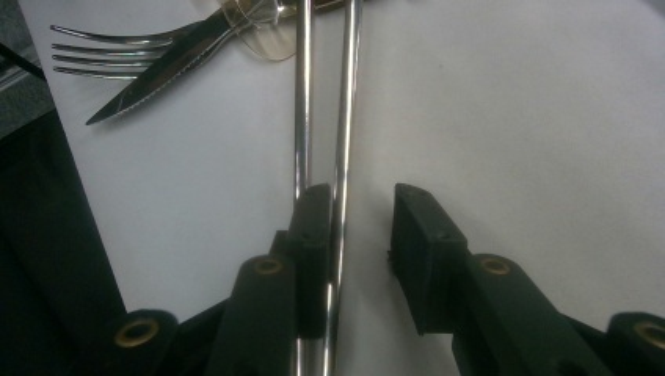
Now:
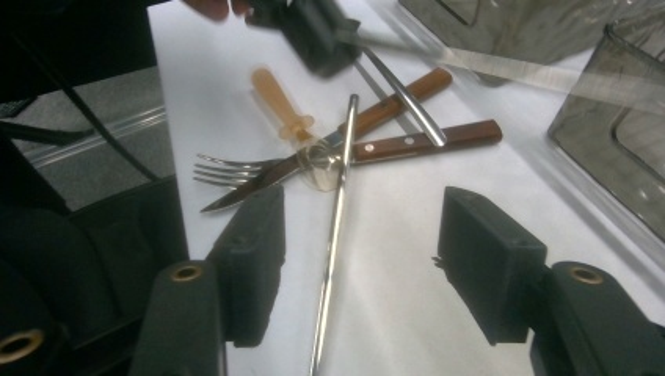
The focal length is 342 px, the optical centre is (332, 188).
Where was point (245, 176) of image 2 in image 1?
[145, 57]
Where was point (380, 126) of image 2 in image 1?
out of view
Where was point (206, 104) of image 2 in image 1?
out of view
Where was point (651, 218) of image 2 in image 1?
out of view
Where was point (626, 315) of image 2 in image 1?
on the gripper
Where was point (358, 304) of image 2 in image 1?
[354, 228]
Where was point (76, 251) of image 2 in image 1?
out of view
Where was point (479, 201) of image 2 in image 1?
on the gripper
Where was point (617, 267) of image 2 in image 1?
out of view
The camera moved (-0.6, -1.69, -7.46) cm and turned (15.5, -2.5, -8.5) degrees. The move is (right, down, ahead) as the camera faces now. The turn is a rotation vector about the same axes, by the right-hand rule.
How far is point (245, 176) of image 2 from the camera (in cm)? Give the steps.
Match in image 1: (145, 57)
Lens distortion: small
Without the rotation = (145, 57) rotated by (-15.5, 2.5, 8.5) degrees = (189, 134)
Parallax in x = 189 - 245 = -56 px
Pixels from centre = 189 - 332 = -143 px
Depth = (focal length × move right - pixels from centre × move ahead) / parallax = (342 × (-0.6) - (-143) × (-7.46)) / (-56) = (-205.2 - 1066.78) / (-56) = -1271.98 / (-56) = 22.7 cm
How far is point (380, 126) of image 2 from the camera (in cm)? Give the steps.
Match in image 1: out of view, so can't triangulate
Depth by eye ≈ 24.8 cm
